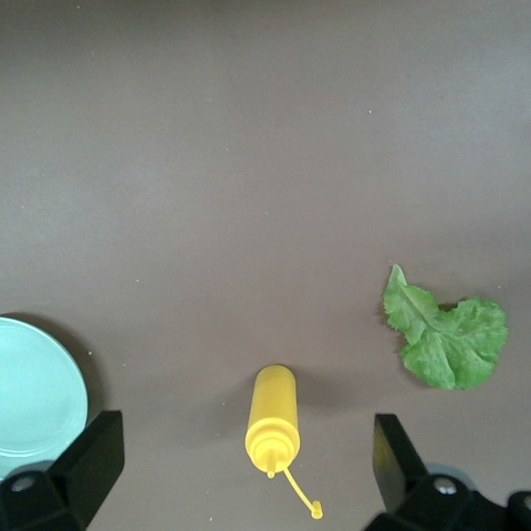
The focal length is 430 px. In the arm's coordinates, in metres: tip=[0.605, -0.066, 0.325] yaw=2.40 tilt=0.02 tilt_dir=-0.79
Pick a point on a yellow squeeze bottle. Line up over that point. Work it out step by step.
Yellow squeeze bottle: at (271, 436)
Going straight down, the gripper lands at: (273, 286)
Error right in the image ≈ 0.000 m
Error up in the image ≈ -0.105 m
Image right, in the arm's axes = (cos(yaw), sin(yaw)) = (cos(2.40), sin(2.40)) = (-0.737, 0.675)
Image up, in the arm's axes = (-sin(yaw), cos(yaw)) = (-0.675, -0.737)
Move = error right × image right + error up × image up = 0.000 × (-0.737, 0.675) + (-0.105) × (-0.675, -0.737) = (0.071, 0.077) m
New position = tip + move = (0.605, -0.066) + (0.071, 0.077) = (0.676, 0.011) m
Length of the move = √(0.071² + 0.077²) = 0.105 m
Already lined up (within 0.02 m)? 0.105 ≥ 0.02, so no
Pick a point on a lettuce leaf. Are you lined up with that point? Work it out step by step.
Lettuce leaf: at (453, 347)
Going straight down, the gripper lands at: (273, 286)
Error right in the image ≈ 0.206 m
Error up in the image ≈ -0.073 m
Image right, in the arm's axes = (cos(yaw), sin(yaw)) = (cos(2.40), sin(2.40)) = (-0.737, 0.675)
Image up, in the arm's axes = (-sin(yaw), cos(yaw)) = (-0.675, -0.737)
Move = error right × image right + error up × image up = 0.206 × (-0.737, 0.675) + (-0.073) × (-0.675, -0.737) = (-0.103, 0.193) m
New position = tip + move = (0.605, -0.066) + (-0.103, 0.193) = (0.502, 0.127) m
Length of the move = √((-0.103)² + 0.193²) = 0.219 m
Lined up (within 0.02 m)? 0.219 ≥ 0.02, so no
